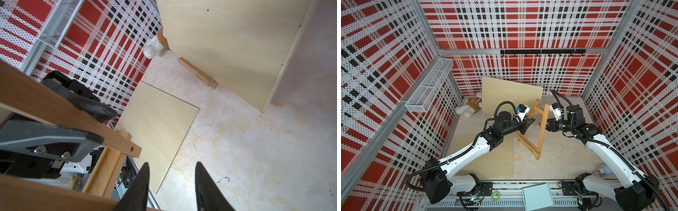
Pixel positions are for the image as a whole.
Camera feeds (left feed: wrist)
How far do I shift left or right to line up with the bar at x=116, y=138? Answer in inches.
Probably 2.8in to the left.

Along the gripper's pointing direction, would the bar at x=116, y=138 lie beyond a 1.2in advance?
Yes

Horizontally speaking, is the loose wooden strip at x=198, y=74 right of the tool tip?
Yes

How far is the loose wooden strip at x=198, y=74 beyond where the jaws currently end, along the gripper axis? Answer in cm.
It's 32.2cm.

